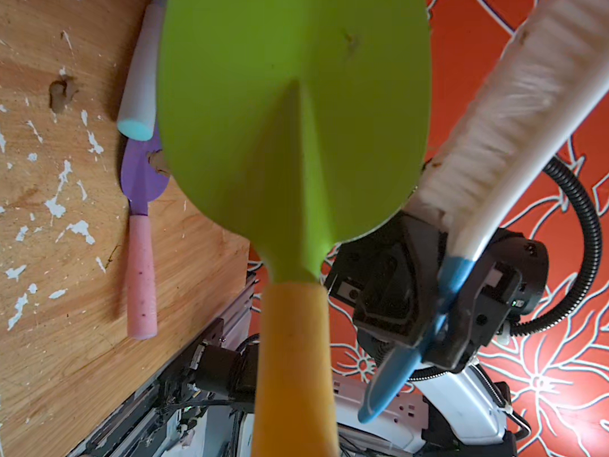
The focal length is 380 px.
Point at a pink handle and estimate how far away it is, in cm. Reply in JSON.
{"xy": [140, 271], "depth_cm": 33.4}
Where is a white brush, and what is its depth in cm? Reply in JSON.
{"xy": [534, 88], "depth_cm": 14.2}
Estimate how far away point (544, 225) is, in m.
0.703
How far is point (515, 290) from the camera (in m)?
0.227
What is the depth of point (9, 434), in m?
0.256
